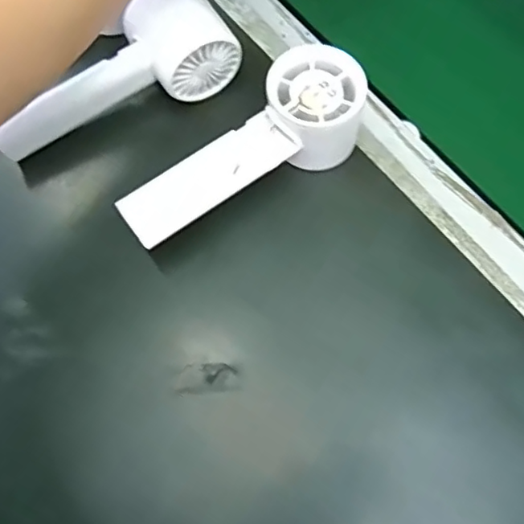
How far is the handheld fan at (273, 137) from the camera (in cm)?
35.0
